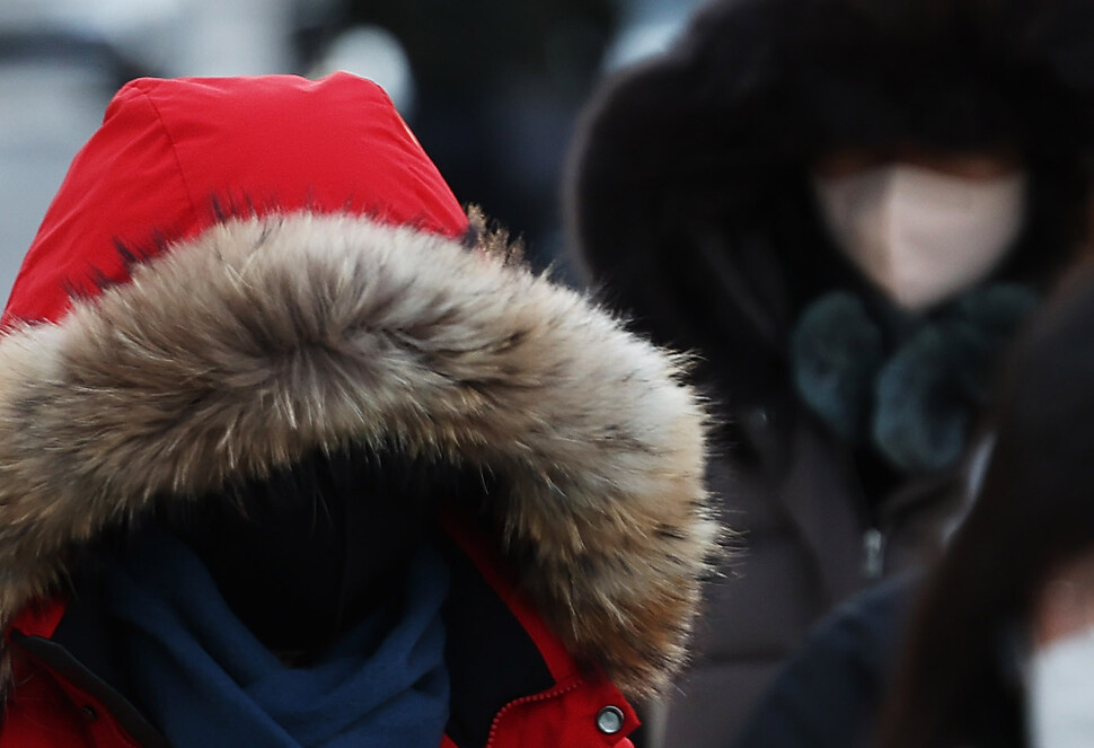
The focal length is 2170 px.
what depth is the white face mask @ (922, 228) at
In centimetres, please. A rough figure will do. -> Estimated at 146 centimetres.
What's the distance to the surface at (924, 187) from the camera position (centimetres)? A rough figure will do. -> That's 146 centimetres.
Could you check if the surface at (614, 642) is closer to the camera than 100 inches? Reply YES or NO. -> YES.
